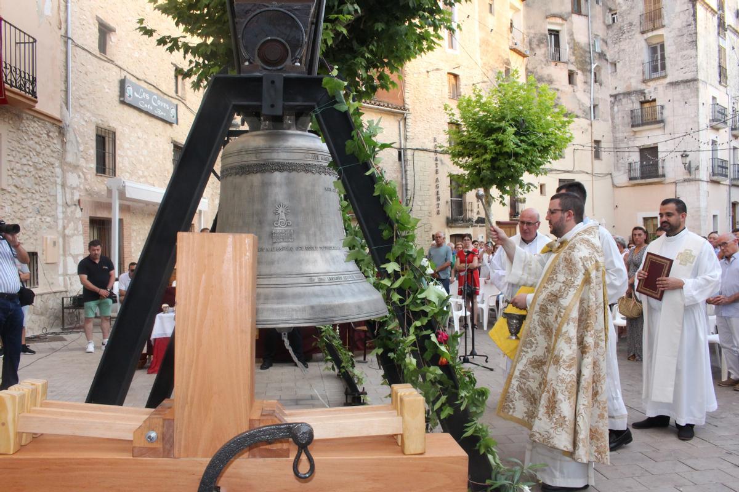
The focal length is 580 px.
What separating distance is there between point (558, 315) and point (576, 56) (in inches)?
1358

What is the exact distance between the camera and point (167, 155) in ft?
57.2

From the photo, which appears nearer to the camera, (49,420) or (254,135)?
(49,420)

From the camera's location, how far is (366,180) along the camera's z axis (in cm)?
239

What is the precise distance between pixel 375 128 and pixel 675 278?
407 cm

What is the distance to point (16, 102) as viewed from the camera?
36.2ft

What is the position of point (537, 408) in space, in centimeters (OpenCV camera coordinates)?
(112, 108, 388)

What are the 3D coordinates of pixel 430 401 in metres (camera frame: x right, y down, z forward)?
(0.26, 0.66, 2.48)

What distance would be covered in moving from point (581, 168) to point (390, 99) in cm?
1401

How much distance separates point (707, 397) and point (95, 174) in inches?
520

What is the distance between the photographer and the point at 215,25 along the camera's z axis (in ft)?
27.2

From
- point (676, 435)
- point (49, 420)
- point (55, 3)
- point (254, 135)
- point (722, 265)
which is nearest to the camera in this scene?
point (49, 420)

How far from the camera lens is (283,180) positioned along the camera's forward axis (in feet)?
9.37

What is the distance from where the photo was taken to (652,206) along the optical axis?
112 ft

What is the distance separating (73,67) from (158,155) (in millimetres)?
4073

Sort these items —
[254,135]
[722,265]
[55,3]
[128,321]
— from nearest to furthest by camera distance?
[128,321]
[254,135]
[722,265]
[55,3]

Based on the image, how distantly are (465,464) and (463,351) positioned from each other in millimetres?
8424

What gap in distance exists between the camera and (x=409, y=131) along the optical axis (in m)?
26.7

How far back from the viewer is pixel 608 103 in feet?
116

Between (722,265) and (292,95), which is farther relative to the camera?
(722,265)

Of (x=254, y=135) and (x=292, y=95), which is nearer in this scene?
(x=292, y=95)

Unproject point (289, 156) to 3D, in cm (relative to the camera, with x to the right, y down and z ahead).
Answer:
(-39, -44, 286)

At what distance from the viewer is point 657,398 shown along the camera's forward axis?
5.17 m
